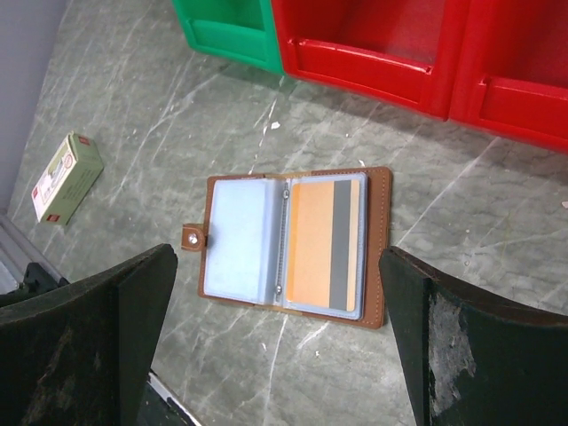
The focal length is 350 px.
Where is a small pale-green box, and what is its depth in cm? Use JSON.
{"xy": [74, 169], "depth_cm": 41.1}
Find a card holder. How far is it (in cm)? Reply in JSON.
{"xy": [293, 243], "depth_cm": 25.3}
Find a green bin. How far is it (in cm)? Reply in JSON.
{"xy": [235, 30], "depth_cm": 26.2}
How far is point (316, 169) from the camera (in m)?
0.262
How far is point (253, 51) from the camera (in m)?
0.263
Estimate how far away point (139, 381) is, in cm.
11.3
